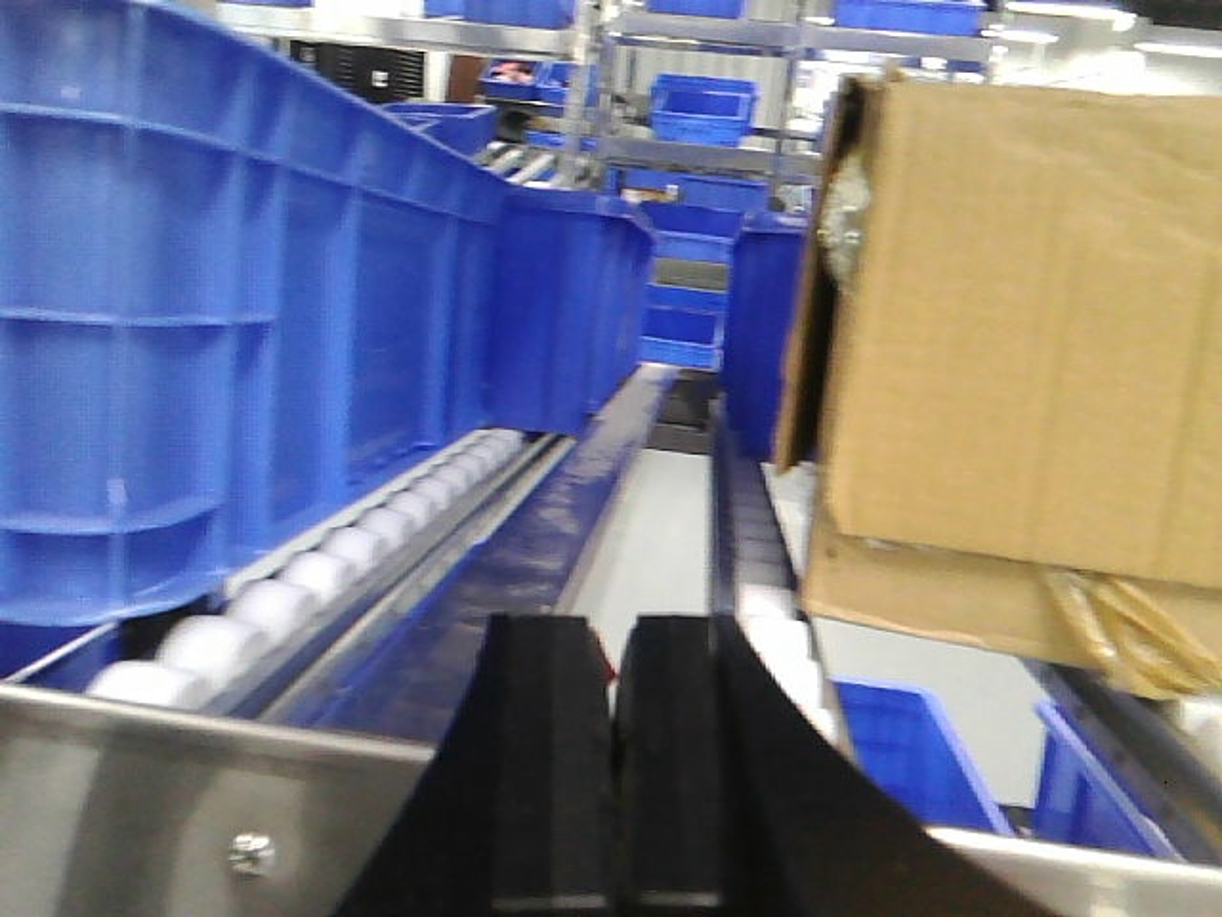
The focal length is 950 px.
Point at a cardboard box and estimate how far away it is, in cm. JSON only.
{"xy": [1016, 415], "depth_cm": 32.1}
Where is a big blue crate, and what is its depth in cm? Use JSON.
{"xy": [909, 749], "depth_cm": 114.8}
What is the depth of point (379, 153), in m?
0.393
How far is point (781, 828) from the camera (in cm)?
7.2
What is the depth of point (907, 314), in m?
0.326
